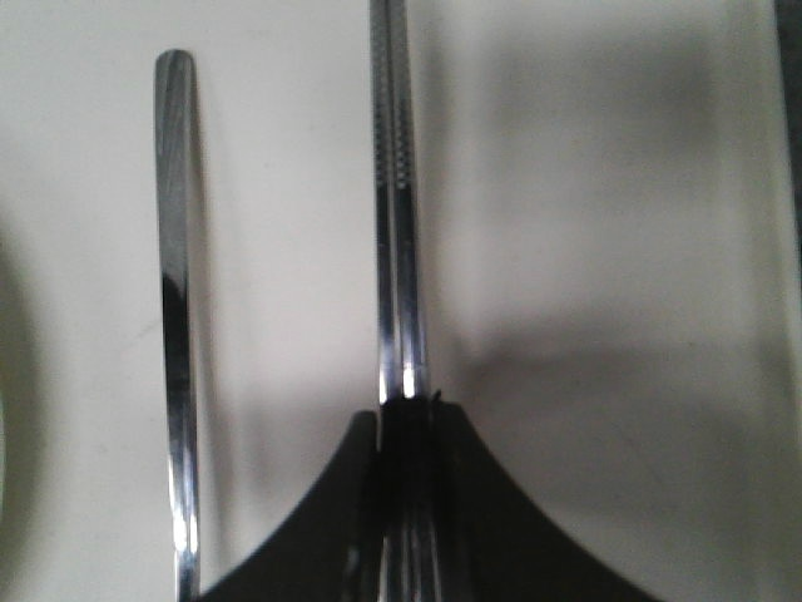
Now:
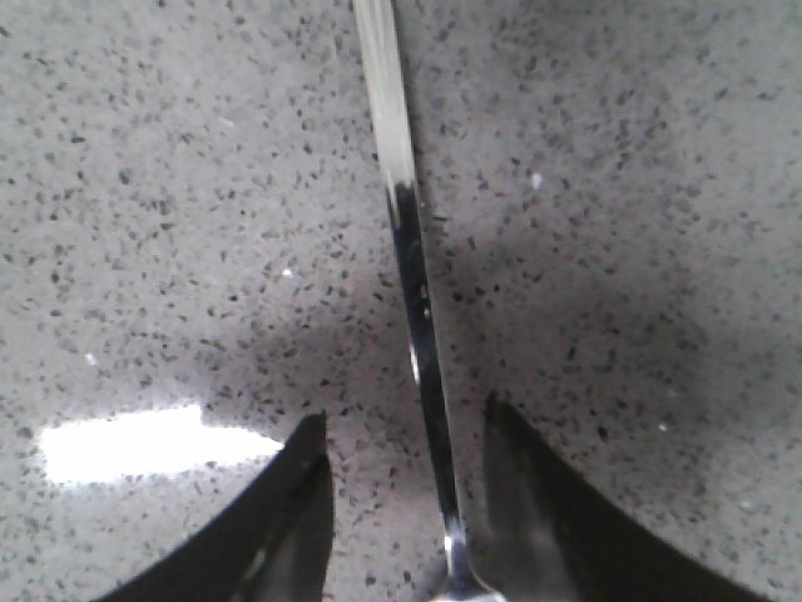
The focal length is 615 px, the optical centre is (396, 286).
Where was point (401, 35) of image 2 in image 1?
out of view
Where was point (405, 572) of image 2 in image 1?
out of view
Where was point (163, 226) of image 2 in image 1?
out of view
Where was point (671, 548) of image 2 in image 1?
on the gripper
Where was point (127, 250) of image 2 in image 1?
out of view
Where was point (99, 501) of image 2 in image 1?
out of view
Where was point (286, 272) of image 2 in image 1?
out of view
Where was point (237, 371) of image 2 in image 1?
out of view
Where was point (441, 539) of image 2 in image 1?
out of view
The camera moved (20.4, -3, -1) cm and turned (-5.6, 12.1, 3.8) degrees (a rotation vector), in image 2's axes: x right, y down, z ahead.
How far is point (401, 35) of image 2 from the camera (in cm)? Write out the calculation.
Match in image 1: out of view, so can't triangulate
Depth ~ 14.6 cm
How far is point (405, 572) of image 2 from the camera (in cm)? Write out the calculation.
Match in image 1: out of view, so can't triangulate
Depth ~ 15.3 cm
